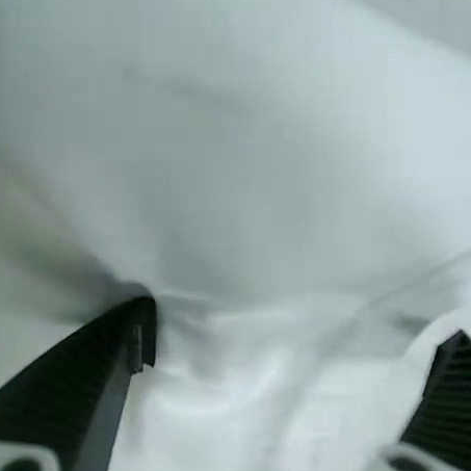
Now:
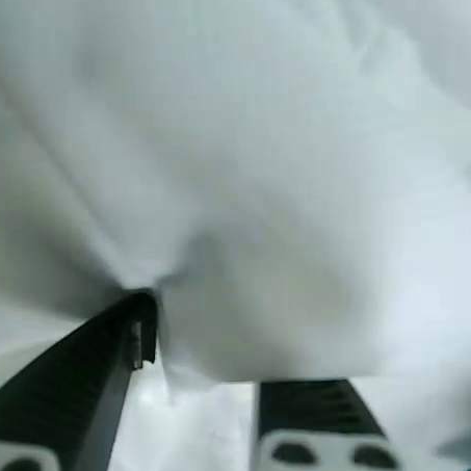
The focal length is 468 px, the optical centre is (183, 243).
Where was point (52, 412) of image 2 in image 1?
on the gripper
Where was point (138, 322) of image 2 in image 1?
on the gripper
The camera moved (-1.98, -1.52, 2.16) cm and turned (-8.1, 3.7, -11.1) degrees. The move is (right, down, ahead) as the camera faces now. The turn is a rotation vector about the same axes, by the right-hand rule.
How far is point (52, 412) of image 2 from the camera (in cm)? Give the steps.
Same point in image 1: it moves with the camera, so can't triangulate
Estimated depth ≈ 8.7 cm
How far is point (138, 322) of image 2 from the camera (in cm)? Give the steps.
Same point in image 1: it moves with the camera, so can't triangulate
Estimated depth ≈ 12.0 cm
